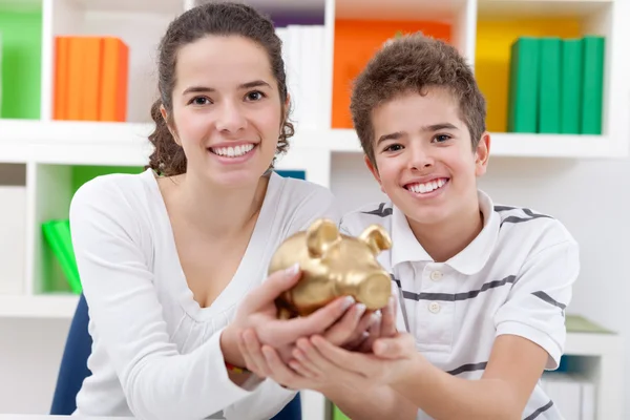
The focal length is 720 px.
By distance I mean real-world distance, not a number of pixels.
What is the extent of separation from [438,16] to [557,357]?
4.61 feet

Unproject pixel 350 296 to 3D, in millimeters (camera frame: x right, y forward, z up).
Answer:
(35, 702, -85)

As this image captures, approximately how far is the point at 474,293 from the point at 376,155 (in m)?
0.28

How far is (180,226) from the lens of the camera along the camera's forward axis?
1.24m

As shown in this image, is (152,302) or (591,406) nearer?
(152,302)

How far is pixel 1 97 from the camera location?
229 centimetres

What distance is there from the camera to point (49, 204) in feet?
7.05

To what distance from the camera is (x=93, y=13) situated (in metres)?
2.29

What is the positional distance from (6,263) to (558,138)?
1610mm

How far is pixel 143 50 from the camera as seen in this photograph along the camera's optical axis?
229 cm

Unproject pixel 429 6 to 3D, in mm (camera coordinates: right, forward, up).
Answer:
(340, 2117, 601)

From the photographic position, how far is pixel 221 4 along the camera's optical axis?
121 centimetres

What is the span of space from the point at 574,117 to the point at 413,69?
105 centimetres

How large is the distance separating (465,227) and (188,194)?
0.48 meters

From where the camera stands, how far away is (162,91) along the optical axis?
1234 millimetres

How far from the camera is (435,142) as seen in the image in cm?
115

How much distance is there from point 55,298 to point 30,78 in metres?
0.75

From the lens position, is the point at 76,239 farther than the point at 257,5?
No

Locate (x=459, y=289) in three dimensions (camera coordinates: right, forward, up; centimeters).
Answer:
(23, 116, -13)

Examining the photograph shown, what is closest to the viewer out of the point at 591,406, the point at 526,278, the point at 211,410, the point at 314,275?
the point at 314,275

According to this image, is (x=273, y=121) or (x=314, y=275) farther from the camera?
(x=273, y=121)

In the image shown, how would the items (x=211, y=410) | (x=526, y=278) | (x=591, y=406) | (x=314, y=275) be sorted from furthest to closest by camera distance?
(x=591, y=406) > (x=526, y=278) > (x=211, y=410) > (x=314, y=275)

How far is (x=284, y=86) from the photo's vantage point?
1.24 metres
